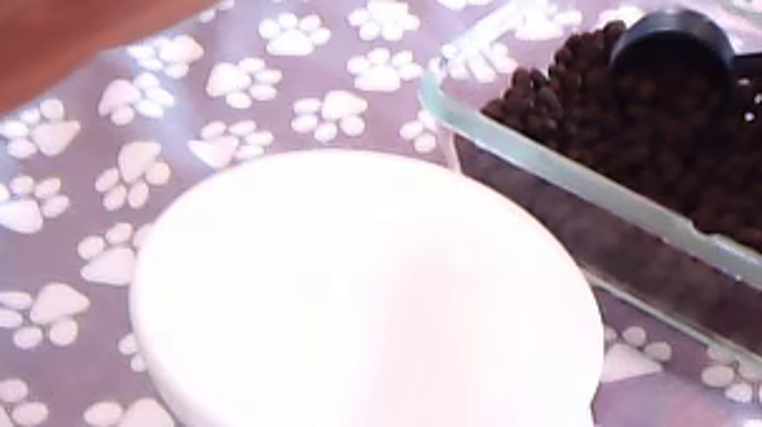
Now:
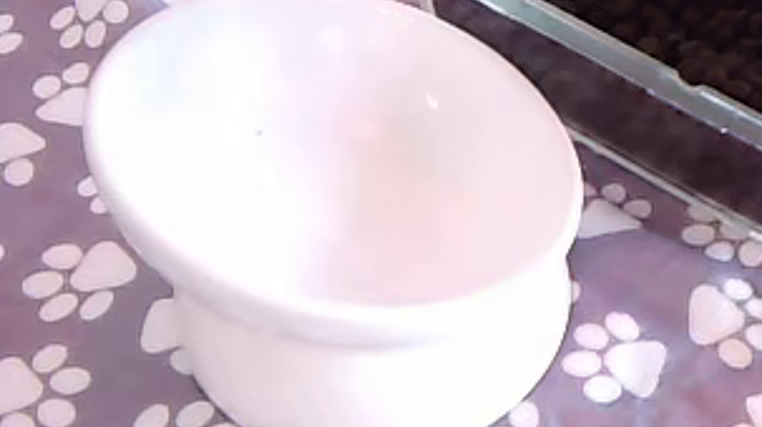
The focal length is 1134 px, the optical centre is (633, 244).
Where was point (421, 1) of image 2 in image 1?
[446, 154]
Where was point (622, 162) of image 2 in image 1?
[641, 305]
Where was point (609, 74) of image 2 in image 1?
[627, 223]
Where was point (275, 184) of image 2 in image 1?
[308, 342]
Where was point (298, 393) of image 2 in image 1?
out of view
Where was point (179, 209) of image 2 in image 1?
[219, 375]
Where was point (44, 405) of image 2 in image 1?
out of view
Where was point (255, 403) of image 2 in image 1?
out of view
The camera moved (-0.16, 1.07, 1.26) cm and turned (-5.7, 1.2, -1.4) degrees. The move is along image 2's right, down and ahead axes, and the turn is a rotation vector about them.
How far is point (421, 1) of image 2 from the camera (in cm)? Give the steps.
In image 1: (446, 154)
Lens distortion: small
Without the rotation = (446, 154) rotated by (5.7, -1.2, 1.4) degrees = (423, 34)
Parallax in y = 34 - 1 = 33 px
Pixels from centre = 34 - 244 = -210 px
Depth = (focal length * move down - pixels from centre * move ahead) / parallax = (1134 * 1.07 - (-210) * 1.26) / 33 = (1213.38 - (-264.6)) / 33 = 1477.98 / 33 = 44.8 cm
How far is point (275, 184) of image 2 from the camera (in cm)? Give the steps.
In image 1: (308, 342)
Lens distortion: small
Without the rotation = (308, 342) rotated by (5.7, -1.2, 1.4) degrees = (282, 221)
Parallax in y = 221 - 184 = 37 px
Pixels from centre = 221 - 244 = -23 px
Depth = (focal length * move down - pixels from centre * move ahead) / parallax = (1134 * 1.07 - (-23) * 1.26) / 37 = (1213.38 - (-28.98)) / 37 = 1242.36 / 37 = 33.6 cm
